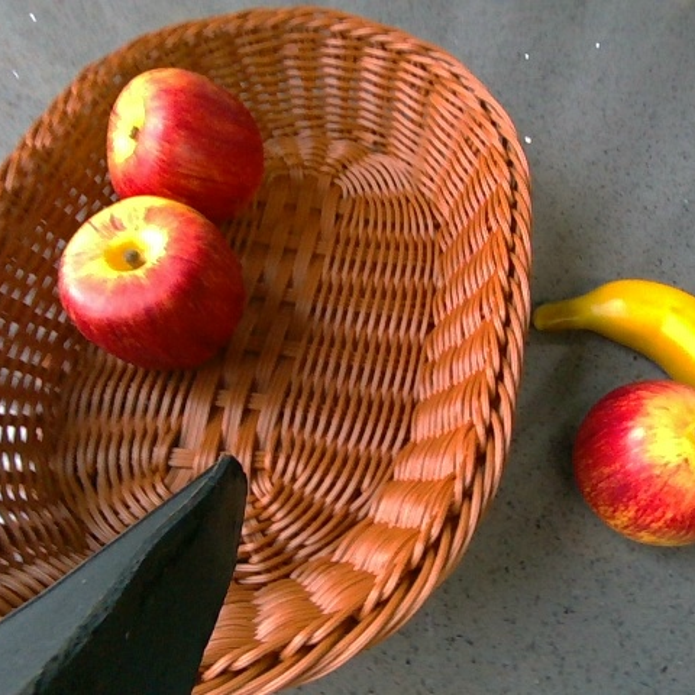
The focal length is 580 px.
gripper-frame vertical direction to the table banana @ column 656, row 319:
down
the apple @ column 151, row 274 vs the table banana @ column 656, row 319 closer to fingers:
the apple
